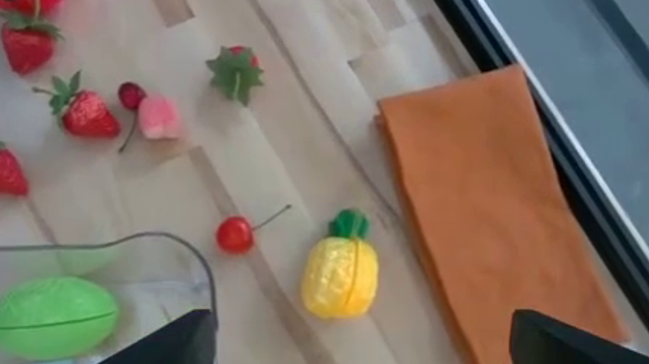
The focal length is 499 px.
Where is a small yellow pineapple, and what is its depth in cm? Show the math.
Pixel: (343, 276)
Opposite edges: (306, 264), (378, 264)
Span in pixels = 378 - 306 = 72 px
True span ≈ 4.7 cm
Distance = focal length · true span / span in pixels = 499 · 4.7 / 72 = 32.6 cm
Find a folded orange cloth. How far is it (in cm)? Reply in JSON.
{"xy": [492, 220], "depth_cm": 37.0}
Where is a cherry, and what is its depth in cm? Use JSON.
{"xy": [237, 233], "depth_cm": 33.2}
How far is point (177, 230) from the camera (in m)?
0.346
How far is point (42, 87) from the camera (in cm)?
35.3
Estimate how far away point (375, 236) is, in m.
0.367
